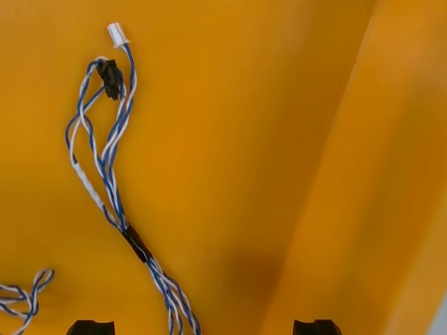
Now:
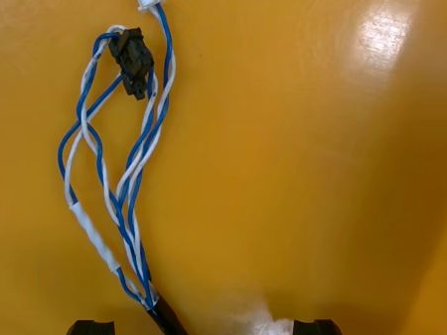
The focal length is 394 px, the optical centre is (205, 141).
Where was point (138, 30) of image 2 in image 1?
[113, 60]
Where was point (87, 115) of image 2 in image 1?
[84, 109]
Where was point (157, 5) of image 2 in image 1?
[125, 44]
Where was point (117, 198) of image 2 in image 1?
[102, 160]
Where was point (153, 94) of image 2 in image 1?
[123, 97]
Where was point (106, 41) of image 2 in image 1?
[95, 65]
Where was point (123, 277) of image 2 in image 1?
[106, 211]
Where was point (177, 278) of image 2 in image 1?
[141, 213]
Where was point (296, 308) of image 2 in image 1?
[218, 233]
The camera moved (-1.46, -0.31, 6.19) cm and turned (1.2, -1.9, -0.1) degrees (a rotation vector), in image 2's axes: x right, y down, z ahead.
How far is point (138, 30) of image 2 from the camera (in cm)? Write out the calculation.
In image 1: (113, 60)
Lens distortion: small
Without the rotation = (113, 60) rotated by (-1.2, 1.9, 0.1) degrees = (127, 69)
Shift in y = 69 − 30 = 39 px
Pixels from centre = 69 − 141 = -72 px
Depth = (focal length × move down − pixels from centre × move ahead) / shift = (394 × (-0.31) − (-72) × 6.19) / 39 = (-122.14 − (-445.68)) / 39 = 323.54 / 39 = 8.3 cm
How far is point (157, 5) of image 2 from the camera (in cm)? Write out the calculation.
In image 1: (125, 44)
Lens distortion: small
Without the rotation = (125, 44) rotated by (-1.2, 1.9, 0.1) degrees = (139, 53)
Shift in y = 53 − 5 = 48 px
Pixels from centre = 53 − 141 = -88 px
Depth = (focal length × move down − pixels from centre × move ahead) / shift = (394 × (-0.31) − (-88) × 6.19) / 48 = (-122.14 − (-544.72)) / 48 = 422.58 / 48 = 8.8 cm
